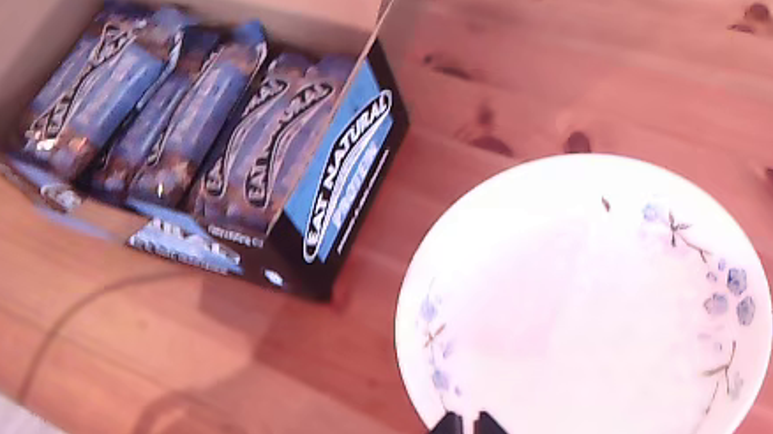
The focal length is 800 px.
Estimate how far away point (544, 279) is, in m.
0.460
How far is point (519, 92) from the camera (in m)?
0.536
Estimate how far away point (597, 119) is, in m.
0.514
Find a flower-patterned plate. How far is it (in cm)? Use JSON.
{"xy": [586, 300], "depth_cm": 44.9}
